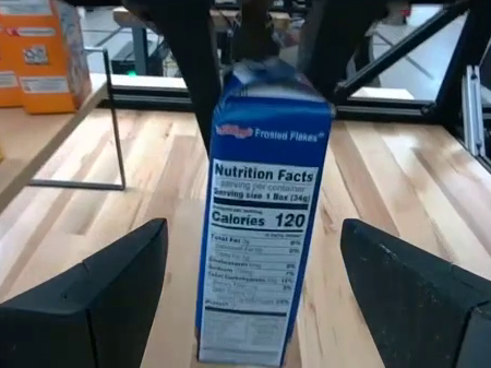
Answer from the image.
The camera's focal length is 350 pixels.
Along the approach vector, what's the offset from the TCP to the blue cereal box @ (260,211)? Still 1.7 cm.
